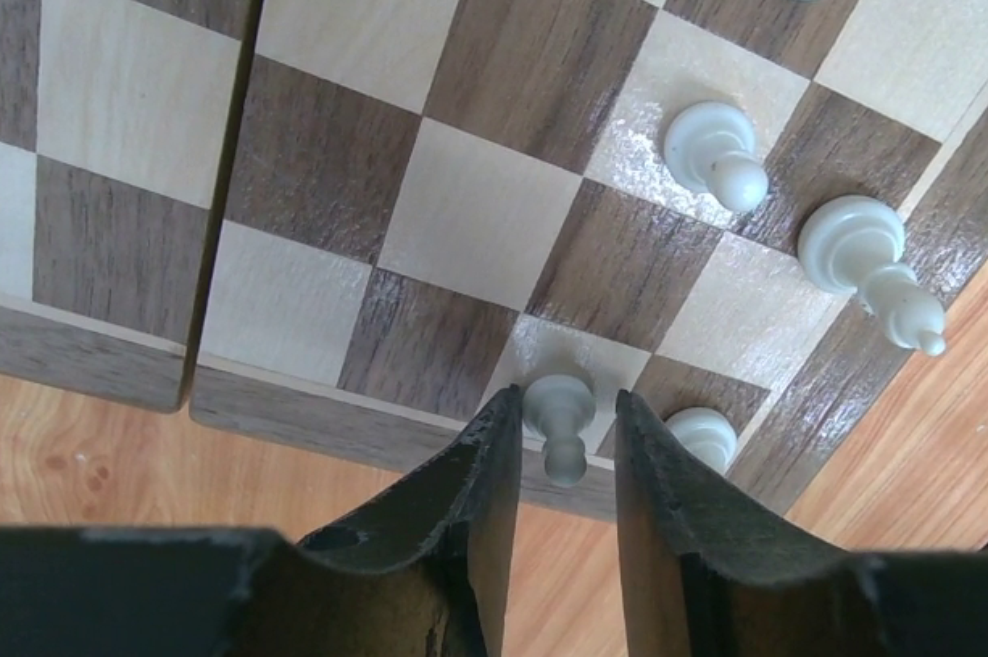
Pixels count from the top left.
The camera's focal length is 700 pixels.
whats the distance to the white pawn at x=560, y=406 from the gripper fingers ~0.2 inches.
Horizontally speaking, is the board at x=121, y=74 right of the tool tip? Yes or no? No.
What's the approach distance from the fingertips to the board at x=121, y=74? ~0.8 inches.
